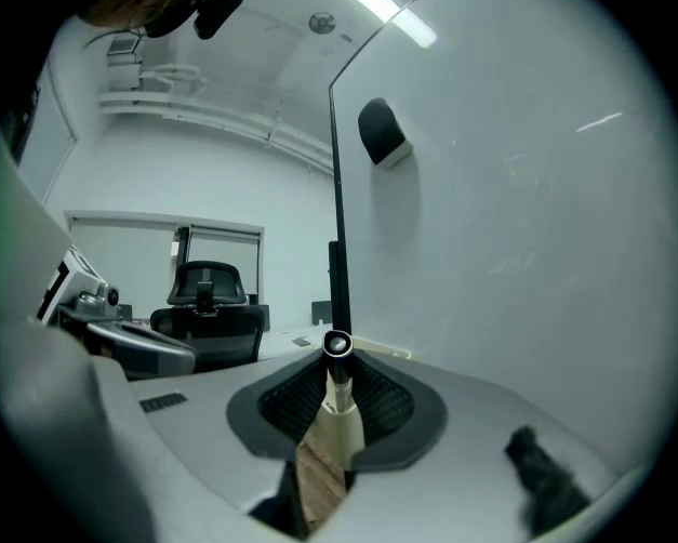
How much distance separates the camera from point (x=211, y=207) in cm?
130 centimeters.

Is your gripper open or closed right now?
It looks closed around a slim upright object.

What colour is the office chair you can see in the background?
Black

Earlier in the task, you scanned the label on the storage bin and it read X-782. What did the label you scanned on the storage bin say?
X-782

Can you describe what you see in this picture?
A fisheye view of an office-like room shows a gripper over a pale surface, with a large glossy white panel on the right and an office chair near a window in the background.

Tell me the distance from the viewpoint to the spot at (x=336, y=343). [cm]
10 centimeters.

